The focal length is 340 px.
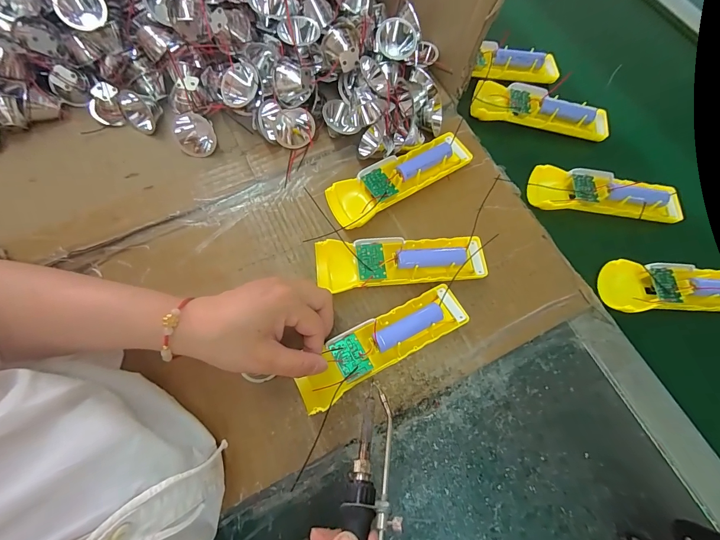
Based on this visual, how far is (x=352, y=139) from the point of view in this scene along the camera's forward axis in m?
0.37

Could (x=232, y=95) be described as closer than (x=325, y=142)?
Yes

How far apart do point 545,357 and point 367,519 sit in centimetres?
20.9

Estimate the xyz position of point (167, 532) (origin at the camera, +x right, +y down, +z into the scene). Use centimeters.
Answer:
(-11.7, 15.9, 20.6)

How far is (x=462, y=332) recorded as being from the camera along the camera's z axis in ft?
1.03

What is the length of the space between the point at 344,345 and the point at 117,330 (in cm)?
16.3

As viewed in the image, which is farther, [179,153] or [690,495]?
[179,153]

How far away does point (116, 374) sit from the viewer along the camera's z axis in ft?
0.87

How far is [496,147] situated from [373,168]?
195 millimetres

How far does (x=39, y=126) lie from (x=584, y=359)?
22.78 inches

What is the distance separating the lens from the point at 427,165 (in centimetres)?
34.1

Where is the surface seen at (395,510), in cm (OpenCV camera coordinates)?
(2.9, 19.5, 27.6)

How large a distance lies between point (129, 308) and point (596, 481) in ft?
1.24

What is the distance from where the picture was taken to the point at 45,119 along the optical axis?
346mm

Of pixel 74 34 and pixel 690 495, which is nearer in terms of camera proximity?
pixel 690 495

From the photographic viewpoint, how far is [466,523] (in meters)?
0.27

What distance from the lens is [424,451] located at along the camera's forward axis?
29.0 centimetres

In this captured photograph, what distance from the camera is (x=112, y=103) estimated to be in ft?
1.14

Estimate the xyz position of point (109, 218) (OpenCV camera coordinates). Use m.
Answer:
(-0.239, -0.049, 0.325)

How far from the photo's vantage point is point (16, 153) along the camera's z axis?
0.34m

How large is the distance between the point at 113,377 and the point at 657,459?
1.431ft
